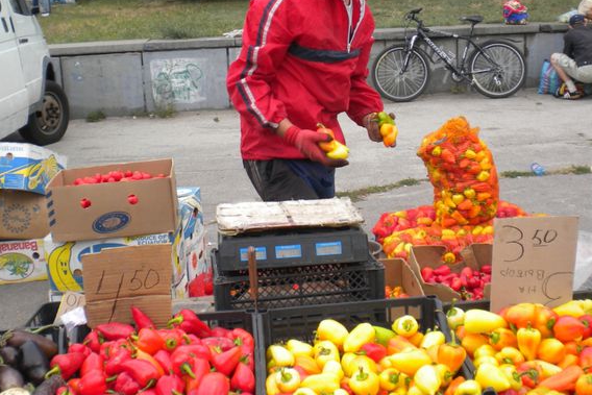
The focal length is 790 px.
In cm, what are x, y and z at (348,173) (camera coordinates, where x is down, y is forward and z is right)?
(-24, 804, 53)

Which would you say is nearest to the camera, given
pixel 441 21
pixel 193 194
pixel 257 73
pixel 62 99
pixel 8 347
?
pixel 8 347

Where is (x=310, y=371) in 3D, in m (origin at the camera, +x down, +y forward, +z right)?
(0.56, 2.60, 0.05)

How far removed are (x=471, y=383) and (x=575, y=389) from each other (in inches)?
13.6

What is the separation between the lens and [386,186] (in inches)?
297

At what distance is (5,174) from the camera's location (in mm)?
5261

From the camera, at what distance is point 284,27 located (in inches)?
130

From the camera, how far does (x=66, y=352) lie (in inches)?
110

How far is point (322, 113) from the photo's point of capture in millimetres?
3646

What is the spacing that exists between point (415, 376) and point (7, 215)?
3.78 meters

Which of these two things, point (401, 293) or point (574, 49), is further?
point (574, 49)

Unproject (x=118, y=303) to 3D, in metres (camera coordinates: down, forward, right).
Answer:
(0.38, 2.88, -0.64)

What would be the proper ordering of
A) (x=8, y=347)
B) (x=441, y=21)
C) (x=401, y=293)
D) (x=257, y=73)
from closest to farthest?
(x=8, y=347) → (x=257, y=73) → (x=401, y=293) → (x=441, y=21)

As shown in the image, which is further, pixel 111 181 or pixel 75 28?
pixel 75 28

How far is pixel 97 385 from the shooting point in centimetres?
245

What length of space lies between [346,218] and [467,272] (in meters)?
1.37

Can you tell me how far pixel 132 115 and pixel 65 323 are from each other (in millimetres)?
9081

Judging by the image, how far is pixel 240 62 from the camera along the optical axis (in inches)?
133

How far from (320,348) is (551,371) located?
0.75m

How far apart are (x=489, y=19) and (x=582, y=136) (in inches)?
251

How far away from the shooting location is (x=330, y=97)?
357 centimetres

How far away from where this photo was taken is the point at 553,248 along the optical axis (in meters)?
2.87

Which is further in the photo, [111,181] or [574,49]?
[574,49]
